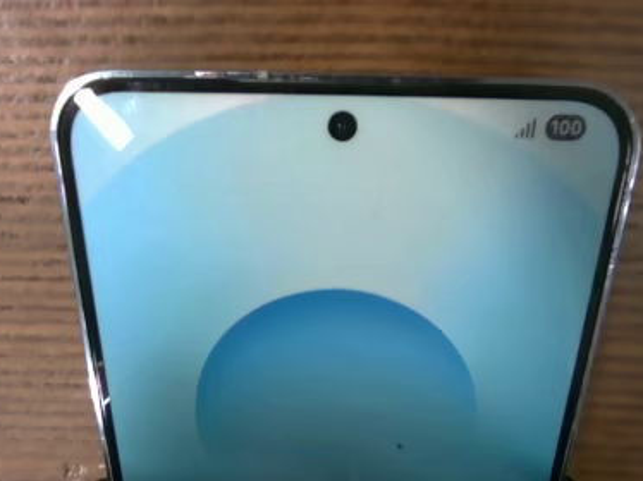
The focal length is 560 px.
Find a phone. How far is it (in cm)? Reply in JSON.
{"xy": [344, 232], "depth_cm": 7.2}
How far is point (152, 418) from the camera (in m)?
0.082
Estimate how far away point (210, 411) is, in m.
0.081
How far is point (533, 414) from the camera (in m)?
0.083
